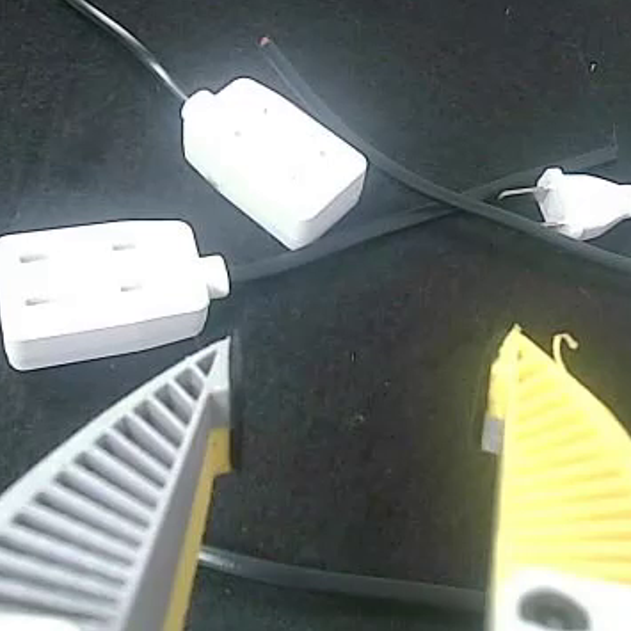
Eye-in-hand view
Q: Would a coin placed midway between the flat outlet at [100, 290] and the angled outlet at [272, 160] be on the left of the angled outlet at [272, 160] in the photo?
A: yes
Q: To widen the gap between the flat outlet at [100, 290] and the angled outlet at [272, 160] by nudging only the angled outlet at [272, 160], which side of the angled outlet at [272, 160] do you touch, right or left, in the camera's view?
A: left
